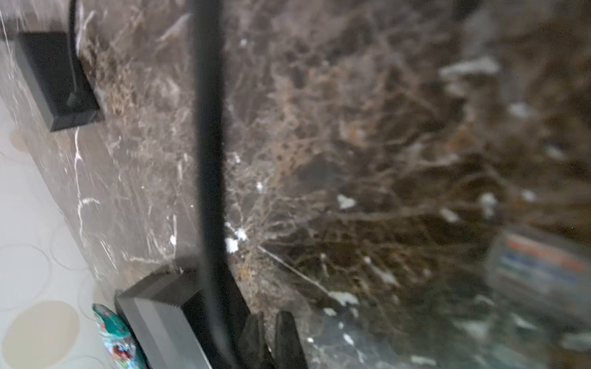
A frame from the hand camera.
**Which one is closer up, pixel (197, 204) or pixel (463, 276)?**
Pixel (463, 276)

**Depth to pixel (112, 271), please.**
Approx. 12.7 in

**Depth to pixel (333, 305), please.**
Approx. 3.8 in

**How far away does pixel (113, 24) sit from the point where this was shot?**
Approx. 4.6 in

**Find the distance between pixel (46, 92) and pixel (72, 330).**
Approx. 20.6 in

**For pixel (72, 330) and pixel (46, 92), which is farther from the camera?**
Pixel (72, 330)

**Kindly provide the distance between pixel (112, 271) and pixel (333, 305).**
Approx. 13.4 in

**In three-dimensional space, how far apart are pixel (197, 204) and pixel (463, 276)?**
Approx. 4.2 in

